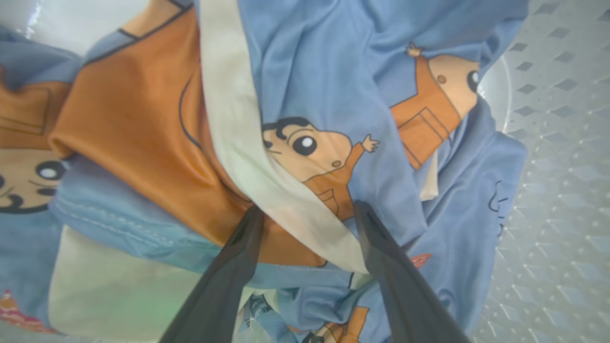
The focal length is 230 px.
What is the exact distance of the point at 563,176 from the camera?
3.28 inches

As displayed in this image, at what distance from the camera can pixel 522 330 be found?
0.09 meters

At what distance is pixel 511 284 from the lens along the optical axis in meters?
0.10

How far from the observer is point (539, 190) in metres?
0.09

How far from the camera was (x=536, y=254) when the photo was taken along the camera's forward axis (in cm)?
9.2

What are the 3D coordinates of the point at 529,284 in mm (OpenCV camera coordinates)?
(94, 42, 93)

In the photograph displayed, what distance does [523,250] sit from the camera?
9.5 centimetres

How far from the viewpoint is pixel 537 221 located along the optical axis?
92mm

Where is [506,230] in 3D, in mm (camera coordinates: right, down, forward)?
(89, 21, 100)

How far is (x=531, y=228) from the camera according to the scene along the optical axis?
93mm

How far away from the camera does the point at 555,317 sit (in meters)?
0.08

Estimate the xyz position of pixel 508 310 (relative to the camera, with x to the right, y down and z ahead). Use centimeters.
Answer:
(8.8, 5.5, 9.7)
